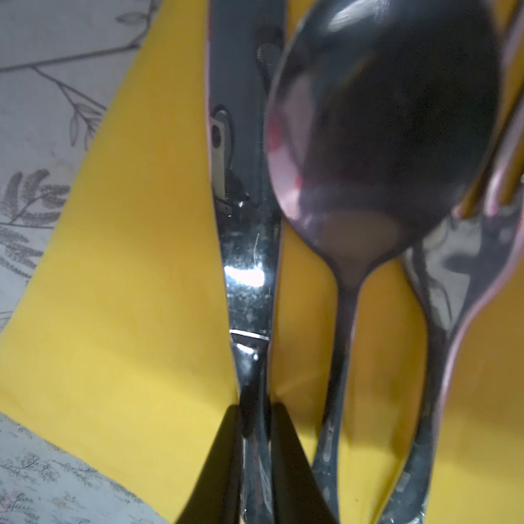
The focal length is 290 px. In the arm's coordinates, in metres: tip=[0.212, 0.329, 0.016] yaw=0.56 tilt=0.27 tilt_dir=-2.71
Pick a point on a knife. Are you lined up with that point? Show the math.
Knife: pixel (248, 22)
Going straight down, the gripper lands at: (254, 423)
Error right in the image ≈ 0.000 m
Error up in the image ≈ 0.099 m
Image right, in the arm's axes = (cos(yaw), sin(yaw)) = (cos(0.56), sin(0.56)) = (0.847, 0.531)
Image up, in the arm's axes = (-sin(yaw), cos(yaw)) = (-0.531, 0.847)
Move = error right × image right + error up × image up = 0.000 × (0.847, 0.531) + 0.099 × (-0.531, 0.847) = (-0.053, 0.084) m
Target = tip + move = (0.212, 0.329) + (-0.053, 0.084) = (0.159, 0.413) m
Distance to move = √((-0.053)² + 0.084²) = 0.099 m
Lined up (within 0.02 m)? 0.099 ≥ 0.02, so no
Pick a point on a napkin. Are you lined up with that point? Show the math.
Napkin: pixel (108, 366)
Going straight down, the gripper lands at: (254, 423)
Error right in the image ≈ -0.054 m
Error up in the image ≈ 0.008 m
Image right, in the arm's axes = (cos(yaw), sin(yaw)) = (cos(0.56), sin(0.56)) = (0.847, 0.531)
Image up, in the arm's axes = (-sin(yaw), cos(yaw)) = (-0.531, 0.847)
Move = error right × image right + error up × image up = -0.054 × (0.847, 0.531) + 0.008 × (-0.531, 0.847) = (-0.050, -0.022) m
Target = tip + move = (0.212, 0.329) + (-0.050, -0.022) = (0.162, 0.307) m
Distance to move = √((-0.050)² + (-0.022)²) = 0.055 m
Lined up (within 0.02 m)? 0.055 ≥ 0.02, so no
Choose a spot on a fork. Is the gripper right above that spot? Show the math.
Fork: pixel (475, 246)
Going straight down, the gripper lands at: (254, 423)
Error right in the image ≈ 0.045 m
Error up in the image ≈ 0.064 m
Image right, in the arm's axes = (cos(yaw), sin(yaw)) = (cos(0.56), sin(0.56)) = (0.847, 0.531)
Image up, in the arm's axes = (-sin(yaw), cos(yaw)) = (-0.531, 0.847)
Move = error right × image right + error up × image up = 0.045 × (0.847, 0.531) + 0.064 × (-0.531, 0.847) = (0.004, 0.078) m
Target = tip + move = (0.212, 0.329) + (0.004, 0.078) = (0.216, 0.407) m
Distance to move = √(0.004² + 0.078²) = 0.078 m
Lined up (within 0.02 m)? 0.078 ≥ 0.02, so no
